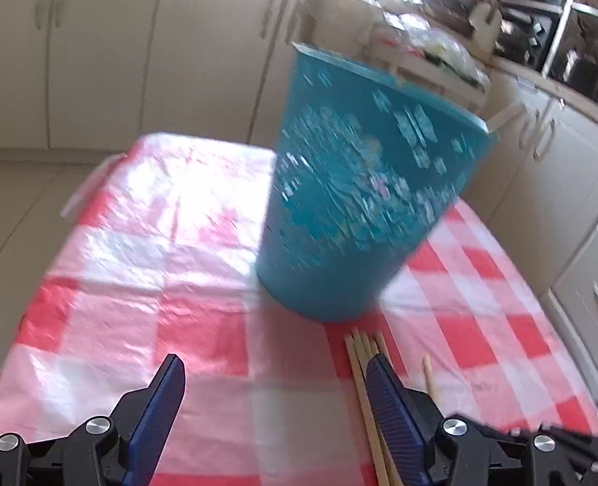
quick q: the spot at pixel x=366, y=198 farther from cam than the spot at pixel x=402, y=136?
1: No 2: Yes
2: Yes
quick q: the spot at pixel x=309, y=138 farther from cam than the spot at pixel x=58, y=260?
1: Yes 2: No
2: No
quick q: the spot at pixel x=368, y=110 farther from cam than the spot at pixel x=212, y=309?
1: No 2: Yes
1: No
